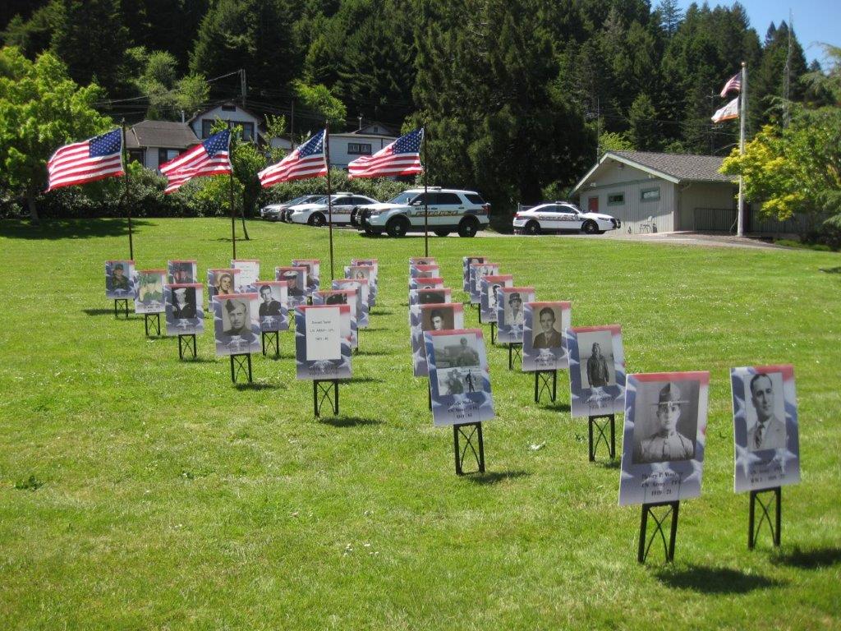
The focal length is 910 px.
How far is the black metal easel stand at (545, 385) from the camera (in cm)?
1076.6
